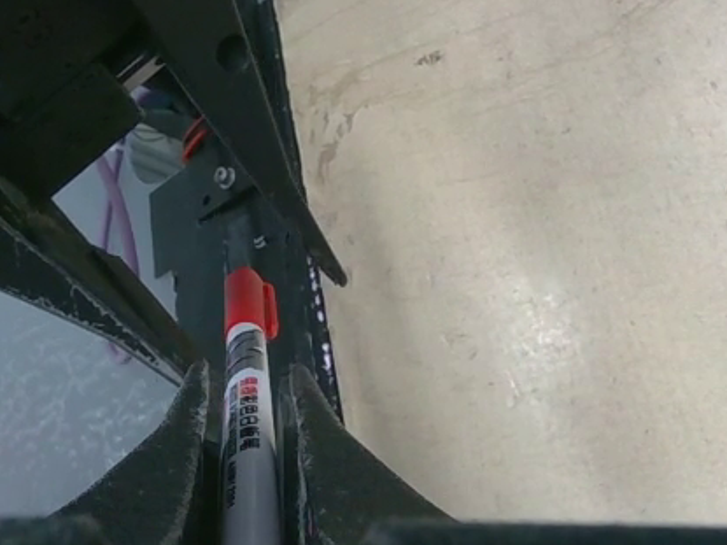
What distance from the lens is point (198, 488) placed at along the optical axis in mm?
84

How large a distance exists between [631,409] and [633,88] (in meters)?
0.127

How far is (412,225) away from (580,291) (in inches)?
3.61

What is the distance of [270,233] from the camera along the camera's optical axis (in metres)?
0.431

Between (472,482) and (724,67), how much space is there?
18.5 centimetres

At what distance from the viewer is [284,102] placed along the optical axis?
0.450m

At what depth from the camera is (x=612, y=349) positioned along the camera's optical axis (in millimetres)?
299

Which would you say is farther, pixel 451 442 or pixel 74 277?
pixel 451 442

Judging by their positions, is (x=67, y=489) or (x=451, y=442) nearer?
(x=451, y=442)

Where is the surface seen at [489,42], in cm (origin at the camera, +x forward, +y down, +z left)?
(37.0, -10.7, -5.7)

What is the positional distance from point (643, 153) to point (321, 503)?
267 mm

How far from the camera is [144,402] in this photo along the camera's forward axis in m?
0.462

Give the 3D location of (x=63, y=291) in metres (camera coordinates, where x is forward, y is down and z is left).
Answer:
(0.178, 0.005, 0.073)

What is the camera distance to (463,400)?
33.3 cm

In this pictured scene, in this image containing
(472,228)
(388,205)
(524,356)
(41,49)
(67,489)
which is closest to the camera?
(41,49)

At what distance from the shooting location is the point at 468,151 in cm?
36.2

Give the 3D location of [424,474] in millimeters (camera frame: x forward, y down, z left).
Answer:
(335, 88, -26)

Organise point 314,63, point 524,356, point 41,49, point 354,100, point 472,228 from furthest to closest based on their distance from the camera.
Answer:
point 314,63
point 354,100
point 472,228
point 524,356
point 41,49

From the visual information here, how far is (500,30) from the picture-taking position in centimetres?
36.8

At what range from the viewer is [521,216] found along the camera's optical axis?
1.107ft

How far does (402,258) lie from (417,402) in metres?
0.070

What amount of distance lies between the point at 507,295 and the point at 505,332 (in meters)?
0.016

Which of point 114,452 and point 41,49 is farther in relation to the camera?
point 114,452
